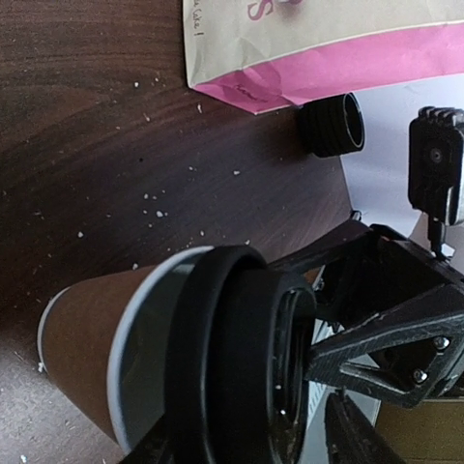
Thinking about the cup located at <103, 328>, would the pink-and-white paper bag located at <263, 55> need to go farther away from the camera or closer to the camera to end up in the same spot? closer
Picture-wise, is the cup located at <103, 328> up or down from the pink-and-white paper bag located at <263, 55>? down
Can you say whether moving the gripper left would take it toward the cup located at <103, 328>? yes
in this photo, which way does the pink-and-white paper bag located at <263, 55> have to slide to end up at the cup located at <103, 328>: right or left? left
